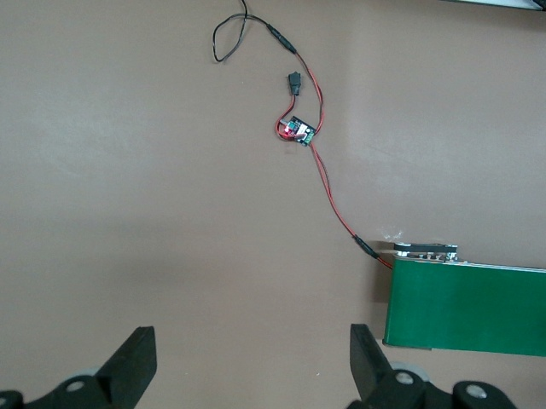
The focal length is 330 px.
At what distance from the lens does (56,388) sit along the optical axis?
0.10m

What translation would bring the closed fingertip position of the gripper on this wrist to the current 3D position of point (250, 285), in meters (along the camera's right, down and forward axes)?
(-0.037, 0.083, 0.454)

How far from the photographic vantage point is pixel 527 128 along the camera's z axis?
0.60 metres

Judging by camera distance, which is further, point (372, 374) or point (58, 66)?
point (58, 66)

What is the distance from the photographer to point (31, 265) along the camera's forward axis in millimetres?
604

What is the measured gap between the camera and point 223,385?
2.080ft

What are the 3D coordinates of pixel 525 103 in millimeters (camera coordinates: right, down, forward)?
(455, -191, 597)

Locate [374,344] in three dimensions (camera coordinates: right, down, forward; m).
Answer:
(0.039, 0.054, 0.129)

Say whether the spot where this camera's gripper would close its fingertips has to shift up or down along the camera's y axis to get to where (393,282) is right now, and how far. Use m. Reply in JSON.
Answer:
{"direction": "down", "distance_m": 0.063}

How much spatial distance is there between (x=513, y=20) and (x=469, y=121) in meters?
0.19

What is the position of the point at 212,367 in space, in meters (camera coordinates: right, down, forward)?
(-0.120, 0.306, 0.630)

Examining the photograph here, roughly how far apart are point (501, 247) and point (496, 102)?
0.883 ft

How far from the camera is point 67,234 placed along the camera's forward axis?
0.60 metres

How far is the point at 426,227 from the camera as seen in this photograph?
615 mm

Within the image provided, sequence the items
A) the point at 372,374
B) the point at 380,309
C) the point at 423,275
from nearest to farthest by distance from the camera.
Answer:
the point at 372,374
the point at 423,275
the point at 380,309

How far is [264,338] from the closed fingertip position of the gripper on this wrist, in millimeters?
500

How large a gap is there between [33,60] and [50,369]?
568mm

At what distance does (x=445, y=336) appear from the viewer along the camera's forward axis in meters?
0.56

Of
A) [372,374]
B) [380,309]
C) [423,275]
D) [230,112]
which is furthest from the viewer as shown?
[380,309]

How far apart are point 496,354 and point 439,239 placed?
0.853 feet

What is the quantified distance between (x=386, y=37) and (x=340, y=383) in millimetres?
652

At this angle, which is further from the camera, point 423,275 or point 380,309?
point 380,309

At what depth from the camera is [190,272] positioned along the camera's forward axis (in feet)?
2.01

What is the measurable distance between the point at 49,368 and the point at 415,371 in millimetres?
699

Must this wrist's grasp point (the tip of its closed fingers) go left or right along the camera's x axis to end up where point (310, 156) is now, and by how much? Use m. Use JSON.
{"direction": "right", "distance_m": 0.074}

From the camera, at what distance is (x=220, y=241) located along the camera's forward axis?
2.000 feet

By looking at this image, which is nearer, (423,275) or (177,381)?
(423,275)
